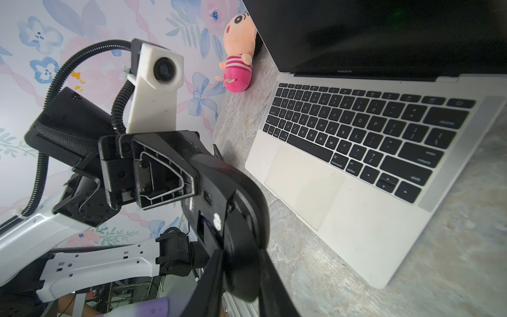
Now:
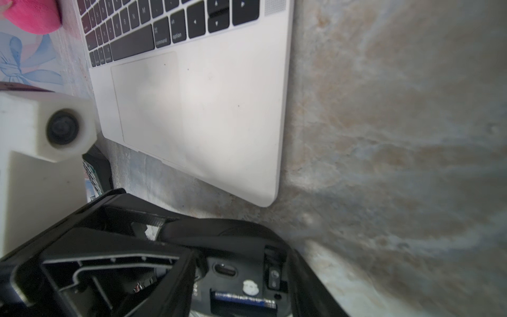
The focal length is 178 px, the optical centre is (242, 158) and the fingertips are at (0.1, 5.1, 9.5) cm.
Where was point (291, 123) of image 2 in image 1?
[411, 256]
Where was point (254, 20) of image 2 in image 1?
[410, 202]
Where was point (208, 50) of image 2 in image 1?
[370, 192]
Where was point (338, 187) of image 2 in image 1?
[430, 305]
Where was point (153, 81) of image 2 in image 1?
[316, 174]
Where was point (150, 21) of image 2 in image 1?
[333, 150]
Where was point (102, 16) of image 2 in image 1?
[293, 119]
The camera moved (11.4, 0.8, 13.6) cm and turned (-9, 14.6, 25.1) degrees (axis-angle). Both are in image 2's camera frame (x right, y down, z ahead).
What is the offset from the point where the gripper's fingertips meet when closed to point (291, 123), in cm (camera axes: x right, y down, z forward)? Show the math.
In image 1: (411, 256)
Lens distortion: small
With the camera's turn undone = (411, 256) rotated by (9, -14.6, -25.1) degrees = (351, 155)
Disparity in x = 351 - 291 = 60 px
Pixels from centre = 351 - 242 = 109 px
Depth = (focal length * move right - pixels from centre * move ahead) / disparity = (178 * 11.4 - 109 * 13.6) / 60 = (2029.2 - 1482.4) / 60 = 546.8 / 60 = 9.1 cm
Right of the camera = (x - centre x) * depth / focal length = (291 - 242) * 9.1 / 178 = 2.5 cm
Down from the camera = (y - centre y) * depth / focal length = (123 - 158) * 9.1 / 178 = -1.8 cm
Offset = (right, down, depth) - fingertips = (2.5, -1.8, 9.1) - (0.1, 5.1, 9.5) = (2.4, -6.9, -0.4) cm
Is that point where the fingertips would close? no
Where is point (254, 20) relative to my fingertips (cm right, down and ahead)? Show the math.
In image 1: (410, 202)
Lens distortion: small, but non-square pixels can throw off triangulation
Depth: about 9.1 cm
Right of the camera: about 0.7 cm
Down from the camera: about -6.7 cm
Offset = (right, down, depth) - fingertips = (0.7, -6.7, 9.1) - (0.1, 5.1, 9.5) = (0.6, -11.8, -0.4) cm
Is that point where the fingertips would close? no
